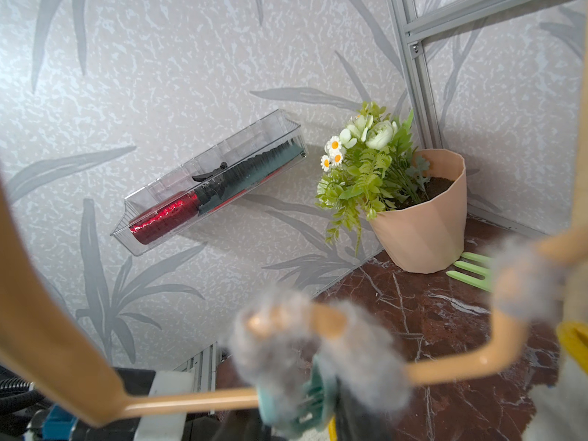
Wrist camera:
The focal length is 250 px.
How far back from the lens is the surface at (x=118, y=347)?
61.7 centimeters

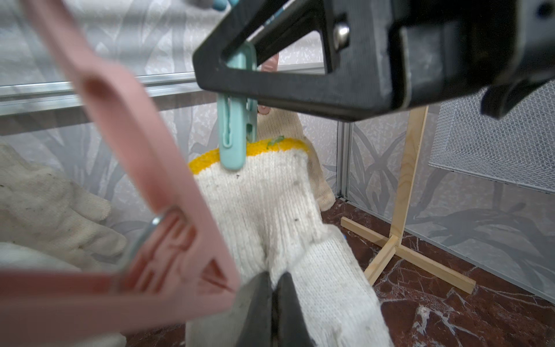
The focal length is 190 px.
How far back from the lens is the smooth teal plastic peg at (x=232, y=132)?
9.4 centimeters

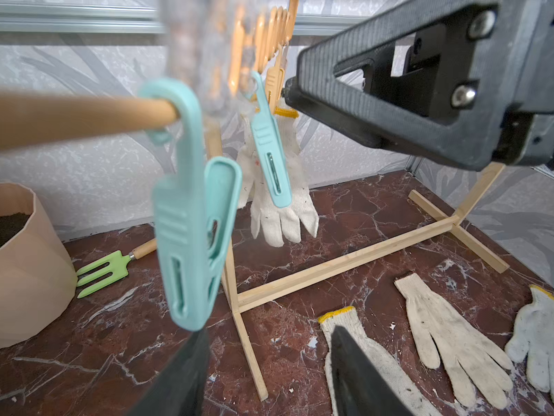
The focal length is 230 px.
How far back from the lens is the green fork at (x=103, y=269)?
46.4 centimeters

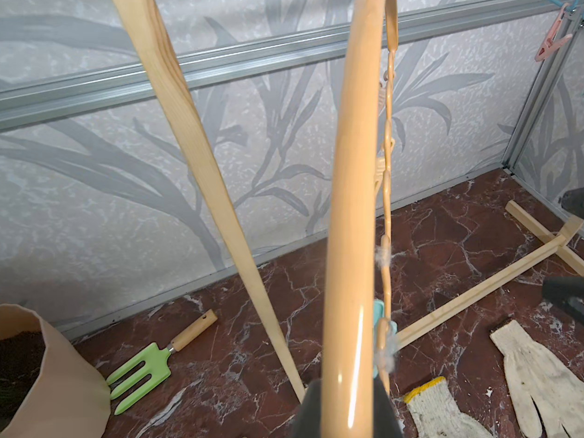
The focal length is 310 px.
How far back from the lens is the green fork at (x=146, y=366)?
57.9 centimeters

